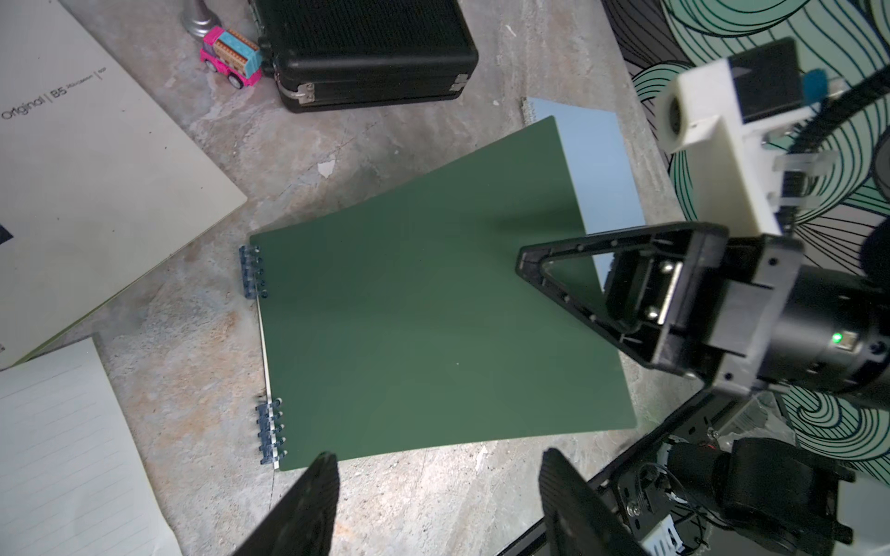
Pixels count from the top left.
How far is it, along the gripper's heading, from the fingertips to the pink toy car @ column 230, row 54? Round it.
roughly 10 in
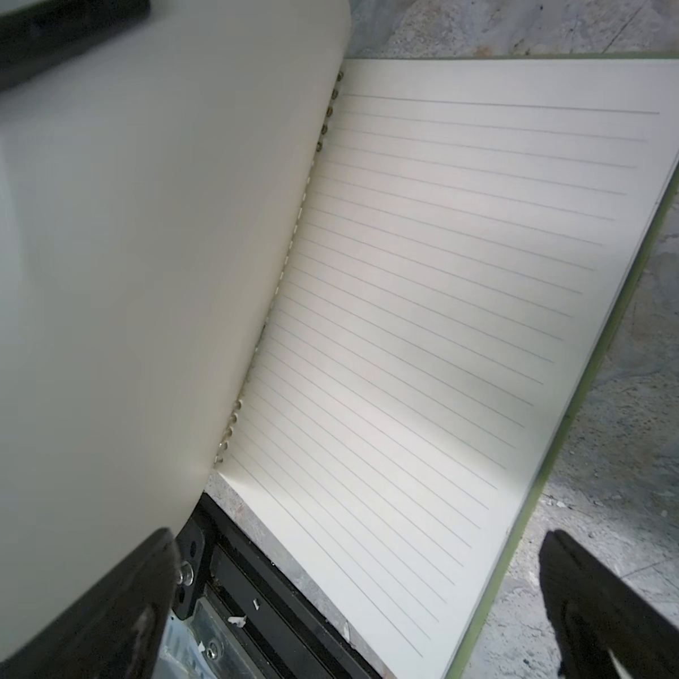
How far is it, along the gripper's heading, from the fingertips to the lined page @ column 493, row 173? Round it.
roughly 5 in
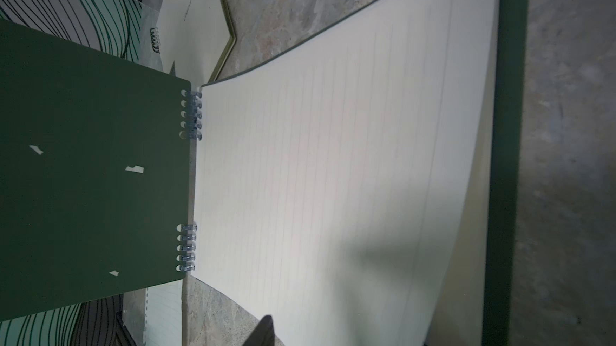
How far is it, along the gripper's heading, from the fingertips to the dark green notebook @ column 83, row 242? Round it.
roughly 4 in
